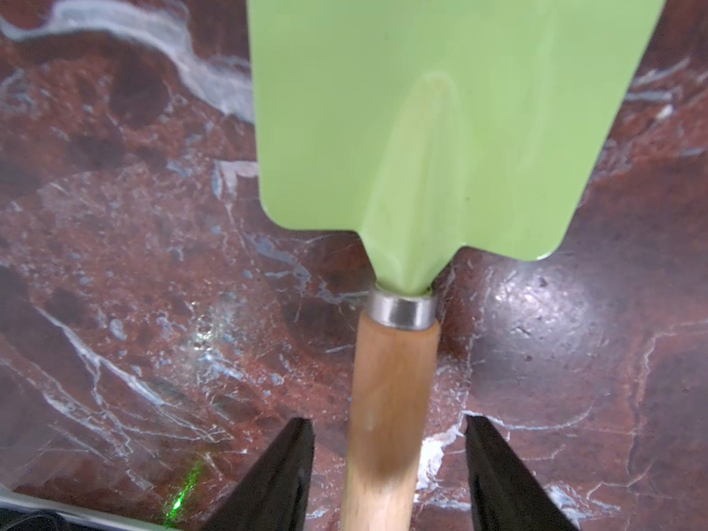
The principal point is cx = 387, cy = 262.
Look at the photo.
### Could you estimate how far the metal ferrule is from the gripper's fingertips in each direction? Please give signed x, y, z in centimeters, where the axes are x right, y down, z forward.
(0.4, -4.0, -2.3)

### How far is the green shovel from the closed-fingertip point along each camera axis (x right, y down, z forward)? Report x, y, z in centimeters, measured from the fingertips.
(1.1, -8.1, -3.2)

